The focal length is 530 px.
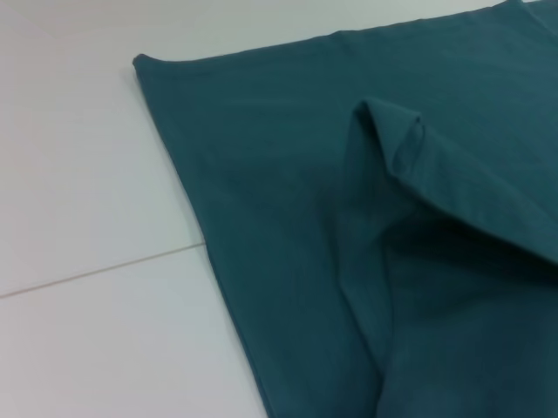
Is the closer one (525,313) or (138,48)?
(525,313)

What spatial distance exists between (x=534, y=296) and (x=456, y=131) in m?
0.144

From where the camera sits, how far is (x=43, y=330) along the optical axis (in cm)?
25.6

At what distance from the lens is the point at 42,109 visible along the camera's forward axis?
394 mm

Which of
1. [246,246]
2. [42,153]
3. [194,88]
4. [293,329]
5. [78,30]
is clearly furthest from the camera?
[78,30]

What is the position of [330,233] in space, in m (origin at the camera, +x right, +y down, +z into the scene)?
(0.033, 0.012, 0.302)

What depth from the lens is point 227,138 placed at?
369mm

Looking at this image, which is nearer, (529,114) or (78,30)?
(529,114)

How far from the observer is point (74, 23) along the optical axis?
50.0 centimetres

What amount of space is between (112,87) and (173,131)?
8.0cm

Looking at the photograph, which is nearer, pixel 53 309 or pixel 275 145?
pixel 53 309

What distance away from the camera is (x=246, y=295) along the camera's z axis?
270 millimetres

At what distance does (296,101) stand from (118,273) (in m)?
0.196

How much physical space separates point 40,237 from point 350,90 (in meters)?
0.248

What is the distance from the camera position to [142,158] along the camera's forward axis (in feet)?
1.159

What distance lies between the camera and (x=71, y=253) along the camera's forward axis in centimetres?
29.1

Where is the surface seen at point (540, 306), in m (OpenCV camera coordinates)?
(0.133, 0.047, 0.267)

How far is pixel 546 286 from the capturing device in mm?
276

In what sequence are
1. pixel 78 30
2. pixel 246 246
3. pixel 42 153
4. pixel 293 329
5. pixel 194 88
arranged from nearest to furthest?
pixel 293 329 < pixel 246 246 < pixel 42 153 < pixel 194 88 < pixel 78 30

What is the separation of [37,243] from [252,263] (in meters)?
0.120

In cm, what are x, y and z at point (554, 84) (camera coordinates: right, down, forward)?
(22.1, -10.2, 42.3)

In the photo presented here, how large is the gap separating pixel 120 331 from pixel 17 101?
0.234 metres

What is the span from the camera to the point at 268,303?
0.267 m
